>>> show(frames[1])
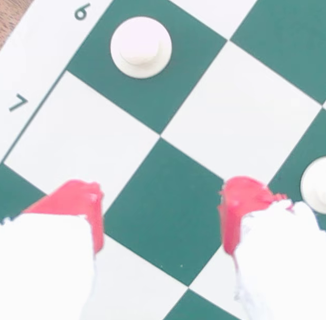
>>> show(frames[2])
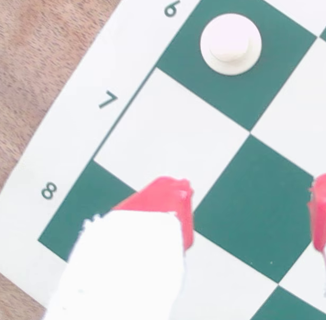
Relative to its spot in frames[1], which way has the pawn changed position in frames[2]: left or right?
right

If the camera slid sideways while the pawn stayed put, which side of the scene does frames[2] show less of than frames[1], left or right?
right

